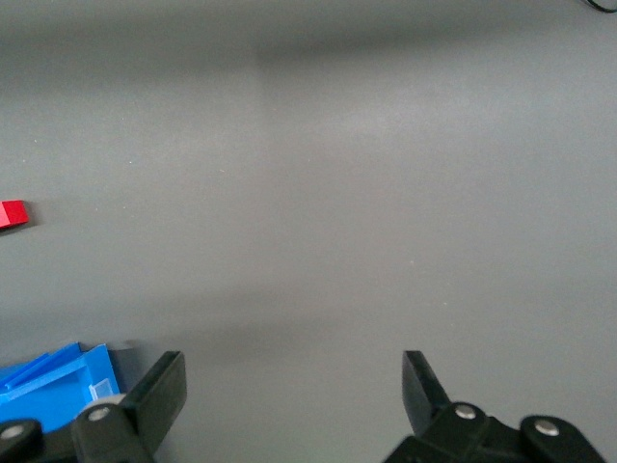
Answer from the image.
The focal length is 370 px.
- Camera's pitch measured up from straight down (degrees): 8 degrees
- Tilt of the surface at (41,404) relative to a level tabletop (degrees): 0 degrees
